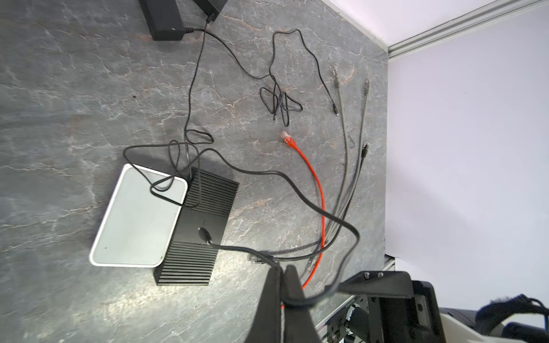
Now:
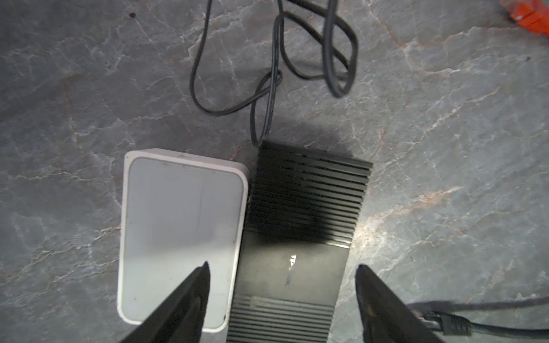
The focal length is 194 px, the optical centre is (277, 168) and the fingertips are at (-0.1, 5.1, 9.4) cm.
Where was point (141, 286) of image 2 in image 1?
[112, 240]
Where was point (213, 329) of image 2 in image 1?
[153, 265]
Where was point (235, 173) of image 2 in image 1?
[182, 180]
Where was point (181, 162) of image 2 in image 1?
[156, 172]
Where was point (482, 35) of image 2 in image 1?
[278, 144]
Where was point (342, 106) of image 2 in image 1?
[229, 159]
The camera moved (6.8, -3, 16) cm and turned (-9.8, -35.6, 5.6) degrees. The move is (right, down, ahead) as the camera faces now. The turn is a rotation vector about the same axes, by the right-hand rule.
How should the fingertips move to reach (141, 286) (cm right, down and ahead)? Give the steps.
Same point in image 1: (112, 240)
Lens distortion: small
Without the rotation = (112, 240) rotated by (9.8, 35.6, -5.6) degrees = (268, 198)
Disparity in x = 268 − 141 = 127 px
Pixels from centre = 268 − 277 = -9 px
Depth = (focal length × move right − pixels from centre × move ahead) ÷ disparity = (194 × 6.8 − (-9) × 16) ÷ 127 = (1319.2 − (-144)) ÷ 127 = 1463.2 ÷ 127 = 11.5 cm
Right of the camera ≈ -8.2 cm
Down from the camera ≈ 6.6 cm
From the fingertips = (right, down, depth) − fingertips = (-8.2, 6.6, 11.5) − (-0.1, 5.1, 9.4) = (-8.1, 1.5, 2.1) cm
Between the fingers? no
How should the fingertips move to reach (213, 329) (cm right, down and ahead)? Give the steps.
Same point in image 1: (153, 265)
Lens distortion: small
Without the rotation = (153, 265) rotated by (9.8, 35.6, -5.6) degrees = (296, 219)
Disparity in y = 219 − 329 = -110 px
Pixels from centre = 219 − 168 = 51 px
Depth = (focal length × move down − pixels from centre × move ahead) ÷ disparity = (194 × (-3) − 51 × 16) ÷ (-110) = (-582 − 816) ÷ (-110) = -1398 ÷ (-110) = 12.7 cm
Right of the camera ≈ -4.2 cm
Down from the camera ≈ 9.9 cm
From the fingertips = (right, down, depth) − fingertips = (-4.2, 9.9, 12.7) − (-0.1, 5.1, 9.4) = (-4.1, 4.8, 3.3) cm
Between the fingers? no
